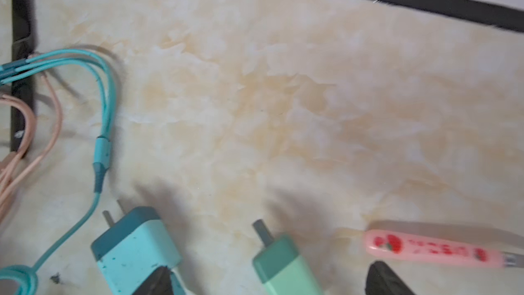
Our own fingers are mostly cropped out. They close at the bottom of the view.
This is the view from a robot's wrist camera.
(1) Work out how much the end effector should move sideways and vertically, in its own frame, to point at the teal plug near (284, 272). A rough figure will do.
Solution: Right: 1 cm, then down: 5 cm.
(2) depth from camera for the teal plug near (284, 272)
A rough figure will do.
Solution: Approximately 16 cm.
